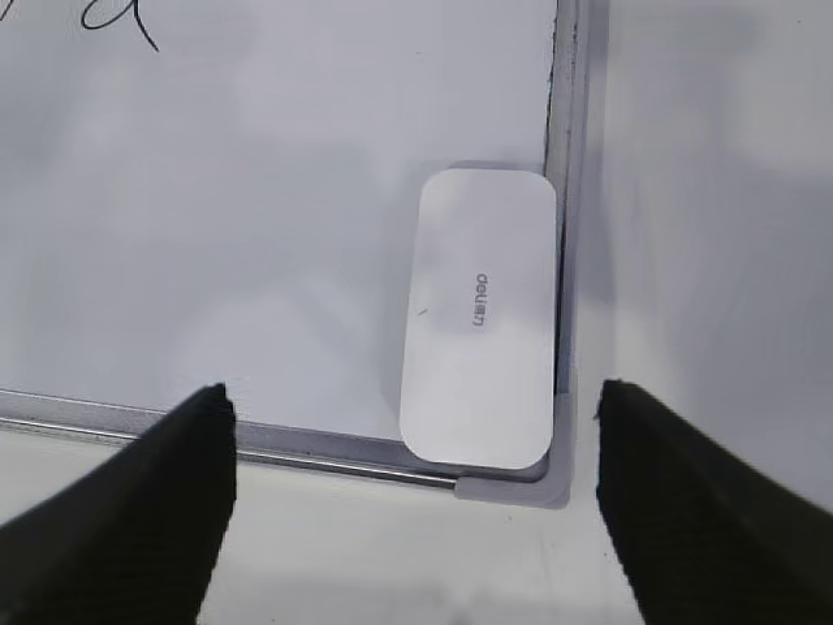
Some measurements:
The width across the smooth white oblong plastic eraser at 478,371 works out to 6 cm.
